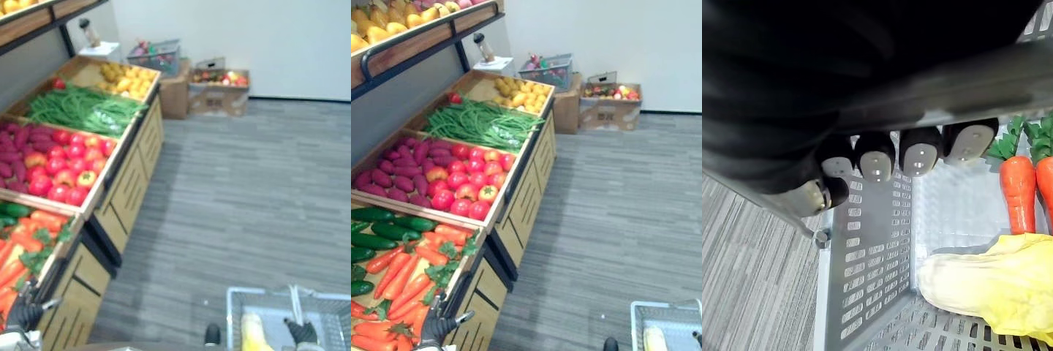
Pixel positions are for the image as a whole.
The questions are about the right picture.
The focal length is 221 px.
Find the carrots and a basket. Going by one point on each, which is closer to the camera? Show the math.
Carrots: pixel (1019, 190), depth ≈ 28.5 cm
Basket: pixel (871, 240), depth ≈ 24.4 cm
Depths: 24.4 < 28.5
Answer: basket
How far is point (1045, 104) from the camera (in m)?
0.062
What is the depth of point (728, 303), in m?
1.011
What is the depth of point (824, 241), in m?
0.200
